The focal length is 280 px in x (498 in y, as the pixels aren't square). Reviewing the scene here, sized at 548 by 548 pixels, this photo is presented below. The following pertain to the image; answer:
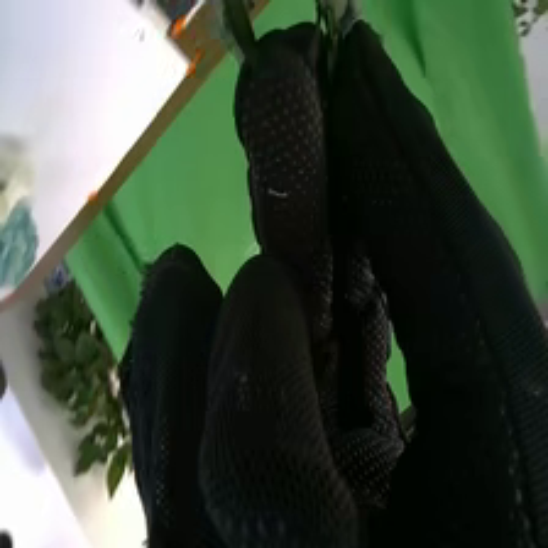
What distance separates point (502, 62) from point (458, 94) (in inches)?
6.11

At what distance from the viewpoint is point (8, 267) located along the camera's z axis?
227mm

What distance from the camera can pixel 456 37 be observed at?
1071mm

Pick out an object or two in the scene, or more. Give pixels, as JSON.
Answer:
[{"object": "green stem", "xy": [329, 15]}]

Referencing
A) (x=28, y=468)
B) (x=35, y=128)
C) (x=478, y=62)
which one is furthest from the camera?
(x=28, y=468)

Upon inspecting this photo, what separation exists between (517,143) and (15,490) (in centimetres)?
358.1

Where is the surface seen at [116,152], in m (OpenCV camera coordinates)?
(-0.187, -0.078, 0.319)

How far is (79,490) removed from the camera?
7.839 ft

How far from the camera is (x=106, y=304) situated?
126.1cm

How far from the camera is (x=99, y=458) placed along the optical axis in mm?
2552

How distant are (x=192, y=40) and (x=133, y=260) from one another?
114.8 cm

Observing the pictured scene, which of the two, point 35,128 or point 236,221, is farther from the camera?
point 236,221

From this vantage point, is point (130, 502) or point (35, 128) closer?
point (35, 128)

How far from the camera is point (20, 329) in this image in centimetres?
232.0

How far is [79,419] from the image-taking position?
250.8 centimetres

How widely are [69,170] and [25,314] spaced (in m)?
2.896

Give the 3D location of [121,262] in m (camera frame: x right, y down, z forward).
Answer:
(-0.722, -0.024, 1.275)

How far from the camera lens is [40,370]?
7.790 feet
